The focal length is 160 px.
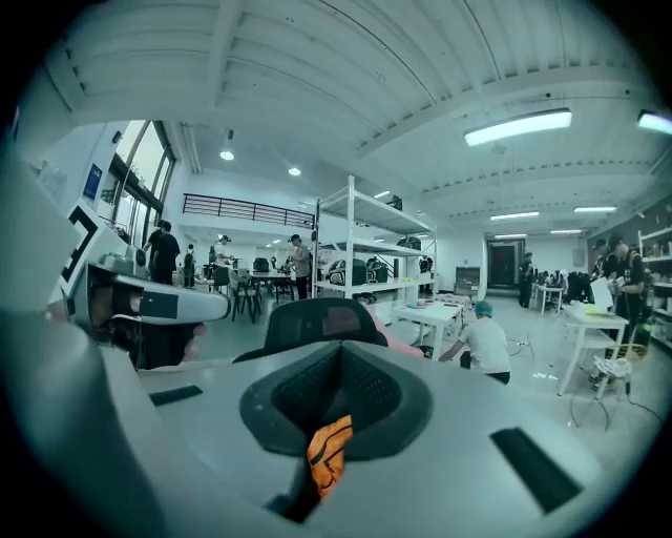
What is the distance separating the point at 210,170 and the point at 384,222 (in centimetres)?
812.8

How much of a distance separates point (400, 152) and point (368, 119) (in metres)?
0.819

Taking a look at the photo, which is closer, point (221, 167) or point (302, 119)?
point (302, 119)

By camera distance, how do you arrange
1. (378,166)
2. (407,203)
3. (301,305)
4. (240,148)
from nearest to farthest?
(301,305), (378,166), (407,203), (240,148)

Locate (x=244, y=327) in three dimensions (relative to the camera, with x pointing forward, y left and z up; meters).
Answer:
(2.203, 1.522, -1.020)

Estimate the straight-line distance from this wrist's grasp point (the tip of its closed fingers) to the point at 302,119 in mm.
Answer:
2340

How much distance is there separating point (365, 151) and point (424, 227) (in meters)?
1.425

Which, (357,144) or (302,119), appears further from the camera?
(357,144)

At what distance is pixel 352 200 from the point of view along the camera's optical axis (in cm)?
133.2

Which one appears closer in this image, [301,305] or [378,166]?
[301,305]

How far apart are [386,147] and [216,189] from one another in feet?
24.984

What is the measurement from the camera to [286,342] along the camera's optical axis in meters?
0.374

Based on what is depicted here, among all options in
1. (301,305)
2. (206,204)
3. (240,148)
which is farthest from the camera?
(206,204)

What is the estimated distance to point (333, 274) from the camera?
152.3cm

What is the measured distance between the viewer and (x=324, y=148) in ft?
6.018

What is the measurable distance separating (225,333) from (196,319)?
8.284 feet

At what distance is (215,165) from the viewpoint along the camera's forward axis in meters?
5.285

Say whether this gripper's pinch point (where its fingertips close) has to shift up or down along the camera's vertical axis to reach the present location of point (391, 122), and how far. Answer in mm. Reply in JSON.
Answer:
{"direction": "up", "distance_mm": 1772}

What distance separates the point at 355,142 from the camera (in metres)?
1.938

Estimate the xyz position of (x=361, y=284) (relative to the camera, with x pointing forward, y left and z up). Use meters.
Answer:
(1.538, -0.217, -0.205)

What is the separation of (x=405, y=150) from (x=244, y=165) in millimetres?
6841

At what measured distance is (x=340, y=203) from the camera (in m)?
1.627

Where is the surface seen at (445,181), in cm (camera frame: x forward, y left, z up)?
(260.0, -210.8, 163.4)

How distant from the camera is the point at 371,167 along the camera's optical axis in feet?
7.584

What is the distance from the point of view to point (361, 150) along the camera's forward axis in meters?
2.011

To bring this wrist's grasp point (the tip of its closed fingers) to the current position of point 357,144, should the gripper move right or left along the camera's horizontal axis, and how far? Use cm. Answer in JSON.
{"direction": "right", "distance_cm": 26.5}

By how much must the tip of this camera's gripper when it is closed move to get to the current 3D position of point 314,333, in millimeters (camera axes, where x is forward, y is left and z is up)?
(340, 68, -157)
